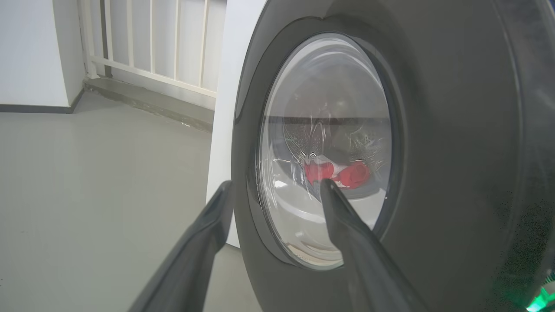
Input: How much distance separates the camera from the white railing located at (151, 39)?
[A] 21.6 ft [B] 4.7 ft [C] 10.1 ft
Output: B
Input: From the camera, how far is the spot at (102, 30)?
[A] 2.8 ft [B] 4.9 ft [C] 1.6 ft [D] 0.9 ft
Output: B
Input: Checking: how far is the spot at (87, 51) from my camera right now?
[A] 5.1 ft [B] 8.4 ft
Output: A
Input: Check: the spot at (157, 107) nearer than 7 ft to camera?
[A] No [B] Yes
Output: B
Input: Report the point-to-point distance between the white railing located at (151, 39) and the spot at (189, 32).
[A] 1.0 ft [B] 2.2 ft [C] 4.8 ft [D] 0.5 ft
Output: A
Input: How far into the scene is the spot at (115, 66), counting from the camera?
[A] 5.2 ft [B] 3.2 ft
Output: A
